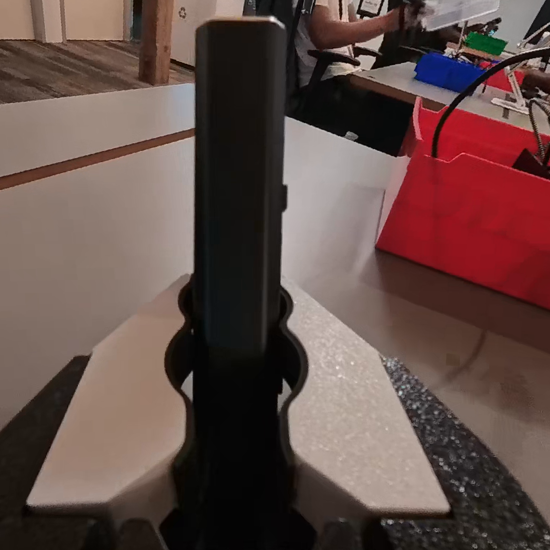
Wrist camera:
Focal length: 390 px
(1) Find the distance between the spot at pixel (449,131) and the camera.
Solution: 50.6 centimeters
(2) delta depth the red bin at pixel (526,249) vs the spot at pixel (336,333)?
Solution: 25.0 centimeters
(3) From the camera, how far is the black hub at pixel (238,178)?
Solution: 10.2 centimeters
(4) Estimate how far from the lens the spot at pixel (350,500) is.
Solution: 6.2 centimeters
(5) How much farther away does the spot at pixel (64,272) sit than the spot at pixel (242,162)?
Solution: 14.7 centimeters
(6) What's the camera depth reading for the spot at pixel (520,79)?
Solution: 267.6 centimeters
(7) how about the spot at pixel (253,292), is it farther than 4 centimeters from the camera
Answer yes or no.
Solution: yes
